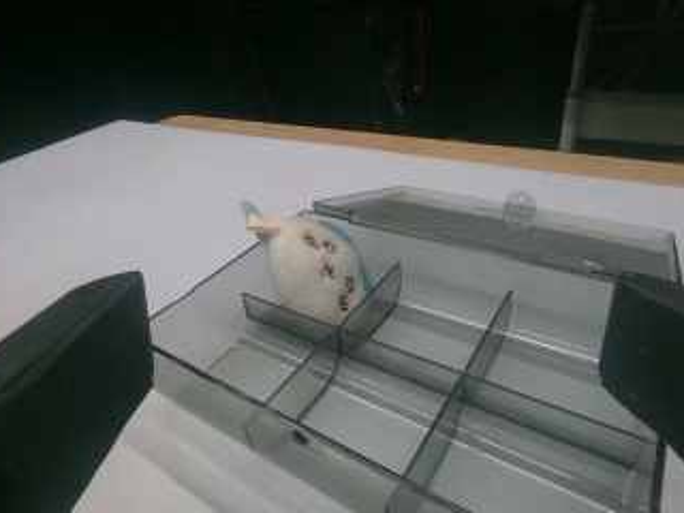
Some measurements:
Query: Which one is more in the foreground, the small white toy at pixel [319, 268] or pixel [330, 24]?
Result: The small white toy at pixel [319, 268] is closest.
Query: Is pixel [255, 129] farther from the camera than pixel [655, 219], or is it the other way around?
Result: The more distant is pixel [255, 129].
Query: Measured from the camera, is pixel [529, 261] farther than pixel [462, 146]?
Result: No
